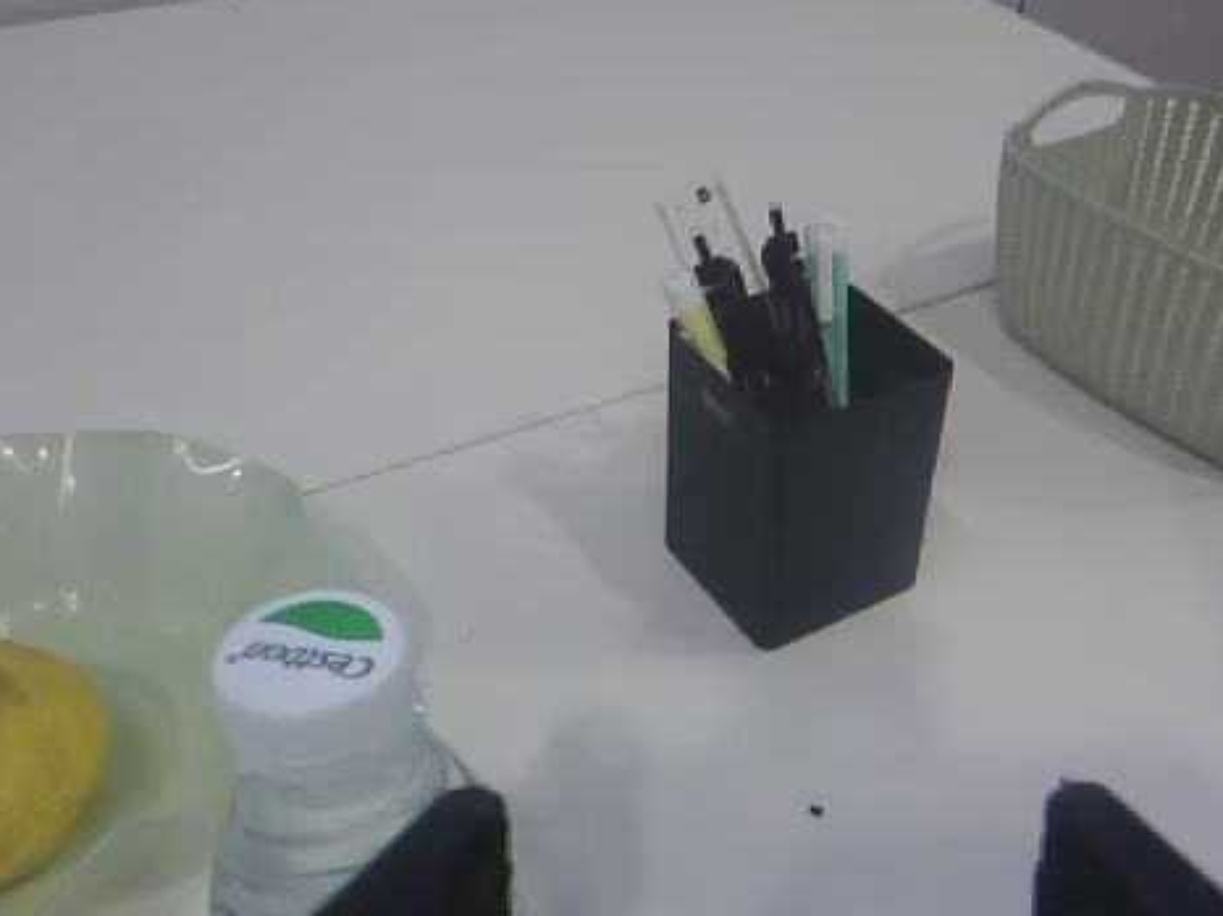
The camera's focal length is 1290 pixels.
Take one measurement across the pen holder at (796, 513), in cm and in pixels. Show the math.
True size ≈ 9.8 cm
Opposite edges: (667, 468), (932, 468)
Size in pixels = 932 − 667 = 265 px
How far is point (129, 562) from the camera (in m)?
0.454
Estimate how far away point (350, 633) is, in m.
0.221
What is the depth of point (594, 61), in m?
0.888
